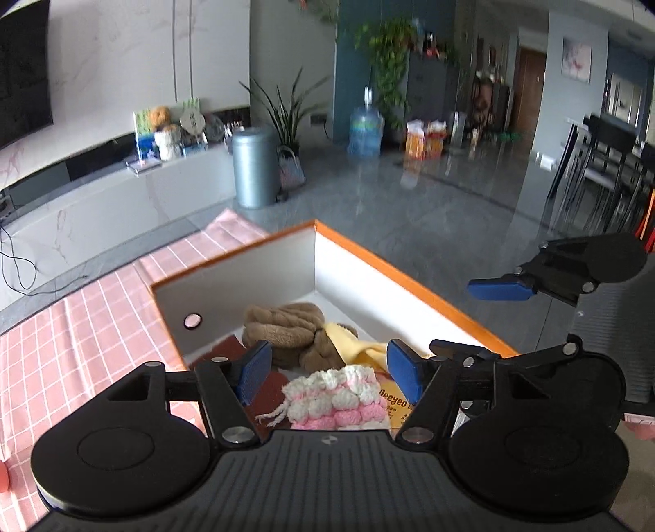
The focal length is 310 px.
Compute the depth of pixel (133, 276) in camera coordinates.
(a) 0.441 m
(b) 0.278 m
(c) 0.700 m
(d) 0.175 m
=> a
distance camera the orange-rimmed box seen at (382, 292)
(a) 0.038 m
(b) 0.078 m
(c) 0.160 m
(d) 0.328 m
=> d
How far away does pixel (559, 198) sit from the point where this was shot?
(a) 1.381 m
(b) 2.084 m
=> b
Depth to pixel (134, 311), please.
(a) 0.096 m
(b) 0.378 m
(c) 0.239 m
(d) 0.151 m
=> b
